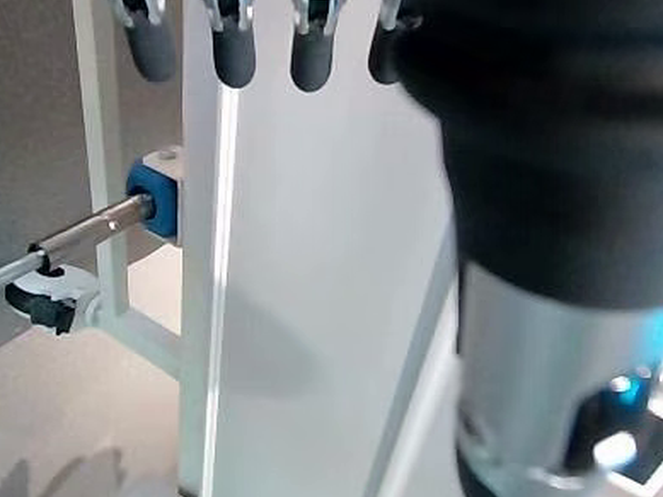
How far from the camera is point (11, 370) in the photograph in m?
0.753

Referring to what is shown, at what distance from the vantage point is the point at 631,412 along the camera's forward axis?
0.074m

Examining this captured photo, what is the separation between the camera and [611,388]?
0.071 metres

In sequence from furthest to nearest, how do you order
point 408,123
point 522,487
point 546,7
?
1. point 408,123
2. point 522,487
3. point 546,7

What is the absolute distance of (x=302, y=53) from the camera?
0.549 feet

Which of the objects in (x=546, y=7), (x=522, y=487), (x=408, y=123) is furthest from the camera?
(x=408, y=123)

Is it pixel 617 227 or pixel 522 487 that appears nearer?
pixel 617 227

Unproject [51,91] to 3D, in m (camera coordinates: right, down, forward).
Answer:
(-0.354, -0.200, 0.646)

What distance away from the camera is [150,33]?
144 millimetres

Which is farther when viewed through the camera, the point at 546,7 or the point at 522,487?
the point at 522,487

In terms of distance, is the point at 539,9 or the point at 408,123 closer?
the point at 539,9

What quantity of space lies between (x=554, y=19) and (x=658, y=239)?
0.080 ft

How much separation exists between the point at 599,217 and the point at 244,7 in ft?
0.427

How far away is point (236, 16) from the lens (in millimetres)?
155

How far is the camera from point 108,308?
67.1 centimetres

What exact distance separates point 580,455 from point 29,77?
70.9cm

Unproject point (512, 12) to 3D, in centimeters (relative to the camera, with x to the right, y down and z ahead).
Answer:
(1.6, -2.2, 5.1)

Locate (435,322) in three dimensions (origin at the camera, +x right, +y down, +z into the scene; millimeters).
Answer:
(41, 30, 220)

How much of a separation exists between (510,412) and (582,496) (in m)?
0.021

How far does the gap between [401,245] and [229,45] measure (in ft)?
0.330

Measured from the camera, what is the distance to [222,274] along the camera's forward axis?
272 millimetres

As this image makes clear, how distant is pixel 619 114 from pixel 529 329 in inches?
1.12

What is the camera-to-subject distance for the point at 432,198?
0.202m
